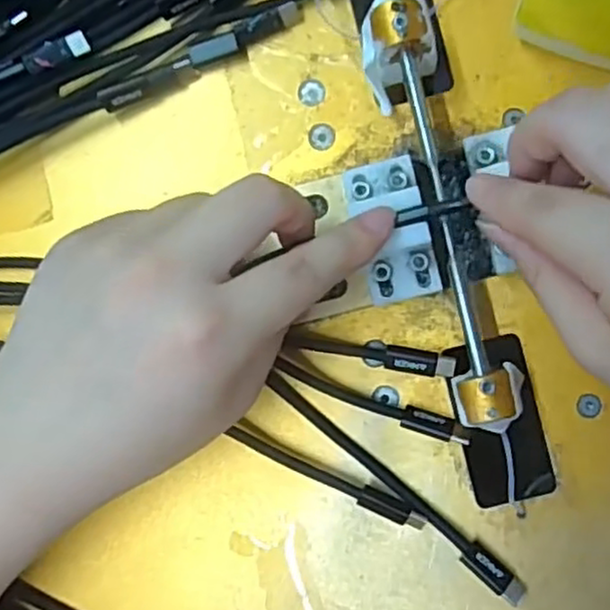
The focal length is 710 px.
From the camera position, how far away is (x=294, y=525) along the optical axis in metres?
0.267

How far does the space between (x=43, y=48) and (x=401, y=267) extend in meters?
0.156

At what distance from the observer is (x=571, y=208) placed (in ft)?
0.607

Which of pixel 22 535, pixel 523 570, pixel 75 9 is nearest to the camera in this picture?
pixel 22 535

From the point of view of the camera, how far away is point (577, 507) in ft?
0.816

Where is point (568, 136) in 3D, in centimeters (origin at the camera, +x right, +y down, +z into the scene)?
(7.0, -4.5, 18.2)

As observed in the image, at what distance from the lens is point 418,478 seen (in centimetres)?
25.9

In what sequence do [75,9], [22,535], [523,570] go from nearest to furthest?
[22,535] < [523,570] < [75,9]

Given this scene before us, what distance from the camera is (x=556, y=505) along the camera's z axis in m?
0.250

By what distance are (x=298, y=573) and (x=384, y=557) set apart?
0.032 metres

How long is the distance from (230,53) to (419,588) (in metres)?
0.216

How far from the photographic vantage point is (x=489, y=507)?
0.833 ft

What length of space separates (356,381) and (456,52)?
0.430 ft

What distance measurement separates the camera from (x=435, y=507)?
0.844 ft

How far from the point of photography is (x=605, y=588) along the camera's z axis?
244 millimetres

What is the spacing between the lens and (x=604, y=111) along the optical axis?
179 mm

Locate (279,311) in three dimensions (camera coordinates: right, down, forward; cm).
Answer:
(-0.7, 0.2, 21.2)

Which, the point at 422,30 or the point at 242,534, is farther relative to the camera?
the point at 242,534

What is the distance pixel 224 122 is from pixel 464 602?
20.3 cm

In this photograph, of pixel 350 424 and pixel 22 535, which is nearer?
pixel 22 535

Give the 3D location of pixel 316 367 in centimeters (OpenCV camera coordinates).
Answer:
(0.5, 2.4, 27.0)

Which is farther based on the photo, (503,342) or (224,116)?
(224,116)

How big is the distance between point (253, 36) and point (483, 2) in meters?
0.089
